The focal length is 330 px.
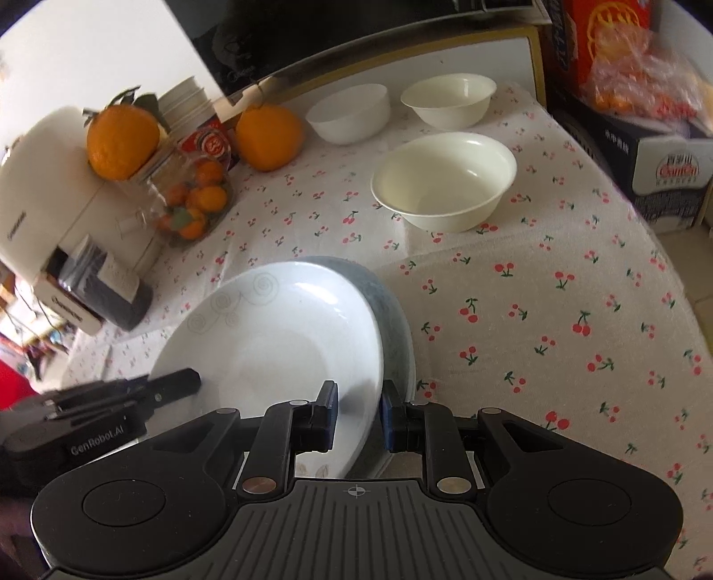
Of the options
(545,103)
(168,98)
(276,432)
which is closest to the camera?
(276,432)

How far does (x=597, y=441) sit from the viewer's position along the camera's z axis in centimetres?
13.6

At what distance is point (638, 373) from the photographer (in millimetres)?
142

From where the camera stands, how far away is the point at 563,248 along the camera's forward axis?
0.678 ft

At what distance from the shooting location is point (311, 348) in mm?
187

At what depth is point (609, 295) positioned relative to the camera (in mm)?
174

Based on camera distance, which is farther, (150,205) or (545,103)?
(545,103)

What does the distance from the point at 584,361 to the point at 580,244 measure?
0.301 ft

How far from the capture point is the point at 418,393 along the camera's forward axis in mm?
195

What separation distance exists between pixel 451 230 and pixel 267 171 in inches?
11.62

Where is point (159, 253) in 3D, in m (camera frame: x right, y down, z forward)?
(-0.299, -0.083, 0.434)

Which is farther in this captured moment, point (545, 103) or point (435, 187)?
point (545, 103)

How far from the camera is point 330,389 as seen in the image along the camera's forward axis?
12.2 cm

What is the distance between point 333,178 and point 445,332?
23.7cm

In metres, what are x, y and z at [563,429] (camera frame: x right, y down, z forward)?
(0.113, 0.067, 0.149)

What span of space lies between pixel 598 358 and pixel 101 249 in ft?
1.60

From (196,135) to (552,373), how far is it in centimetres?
50.0

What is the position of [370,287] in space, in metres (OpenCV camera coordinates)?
(0.007, -0.010, 0.170)

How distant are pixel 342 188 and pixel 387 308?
0.23 m

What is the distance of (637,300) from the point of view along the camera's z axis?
0.535ft

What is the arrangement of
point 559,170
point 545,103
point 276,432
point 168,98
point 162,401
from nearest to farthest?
point 276,432 → point 162,401 → point 559,170 → point 168,98 → point 545,103

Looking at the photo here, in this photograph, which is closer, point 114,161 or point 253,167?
point 114,161

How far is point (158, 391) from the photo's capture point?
176 millimetres
